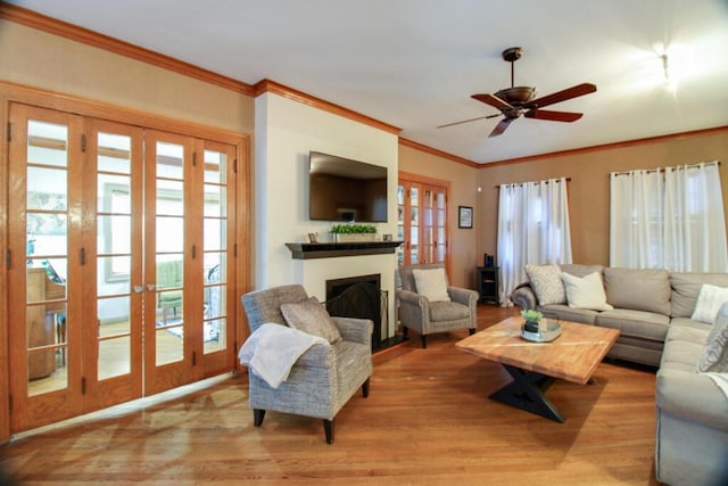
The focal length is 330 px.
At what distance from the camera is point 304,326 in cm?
244

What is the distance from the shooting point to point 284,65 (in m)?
2.75

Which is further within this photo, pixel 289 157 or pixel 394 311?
pixel 394 311

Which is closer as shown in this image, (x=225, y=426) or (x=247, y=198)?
(x=225, y=426)

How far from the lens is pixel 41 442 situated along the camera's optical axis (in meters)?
2.09

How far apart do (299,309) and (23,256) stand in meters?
1.78

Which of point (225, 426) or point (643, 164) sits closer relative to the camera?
point (225, 426)

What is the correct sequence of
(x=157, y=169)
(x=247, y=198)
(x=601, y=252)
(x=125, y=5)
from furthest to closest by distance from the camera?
(x=601, y=252) > (x=247, y=198) > (x=157, y=169) > (x=125, y=5)

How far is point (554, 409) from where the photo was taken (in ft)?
7.82

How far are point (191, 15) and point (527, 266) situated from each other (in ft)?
13.7

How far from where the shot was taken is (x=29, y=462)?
6.26ft

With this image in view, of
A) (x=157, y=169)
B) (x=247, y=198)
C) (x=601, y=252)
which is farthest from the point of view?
(x=601, y=252)

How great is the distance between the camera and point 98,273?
241 cm

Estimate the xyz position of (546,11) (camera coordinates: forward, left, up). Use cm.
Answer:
(205, -113, 143)

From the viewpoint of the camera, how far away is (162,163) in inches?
105

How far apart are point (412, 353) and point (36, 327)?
3.16 metres

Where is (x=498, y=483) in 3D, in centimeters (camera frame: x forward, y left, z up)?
(177, -72, -128)

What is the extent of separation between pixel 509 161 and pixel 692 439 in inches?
205

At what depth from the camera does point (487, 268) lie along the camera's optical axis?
6.01 meters

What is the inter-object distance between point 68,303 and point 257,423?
154 centimetres

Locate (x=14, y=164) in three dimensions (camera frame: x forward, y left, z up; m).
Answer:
(2.08, 2.19, 0.49)

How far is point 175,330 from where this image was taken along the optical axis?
2775 millimetres

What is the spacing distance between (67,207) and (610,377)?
4595 mm
